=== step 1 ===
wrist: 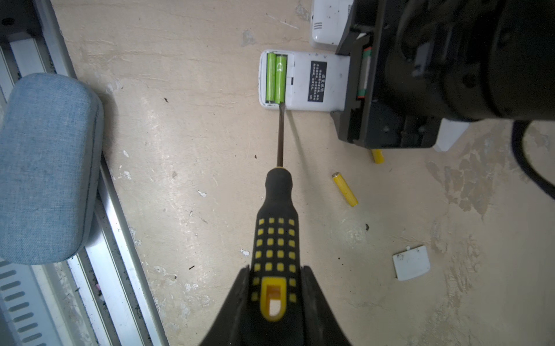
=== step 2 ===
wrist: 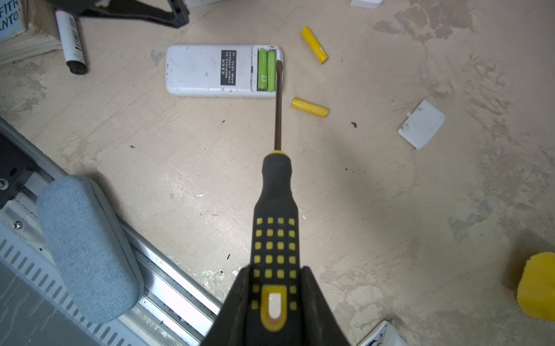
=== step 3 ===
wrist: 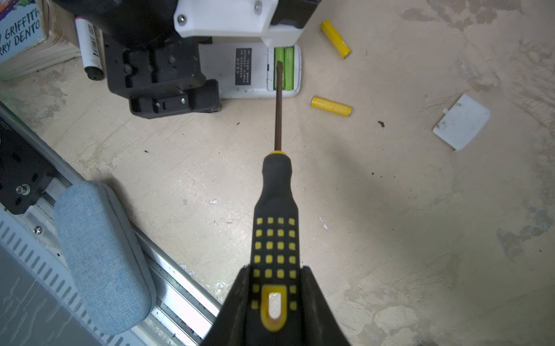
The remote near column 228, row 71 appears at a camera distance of 0.209 metres.
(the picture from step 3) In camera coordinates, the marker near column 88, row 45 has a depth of 0.229 metres.
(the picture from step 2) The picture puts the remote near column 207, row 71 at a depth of 0.221 metres.
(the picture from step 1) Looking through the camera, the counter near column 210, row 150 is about 0.216 metres away.
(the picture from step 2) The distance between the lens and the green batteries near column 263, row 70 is 0.221 metres.
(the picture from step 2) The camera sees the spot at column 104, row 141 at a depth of 0.242 metres.
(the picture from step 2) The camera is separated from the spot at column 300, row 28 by 0.237 metres.
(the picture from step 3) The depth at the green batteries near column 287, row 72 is 0.207 metres.
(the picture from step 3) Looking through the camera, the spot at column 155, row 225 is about 0.235 metres away.
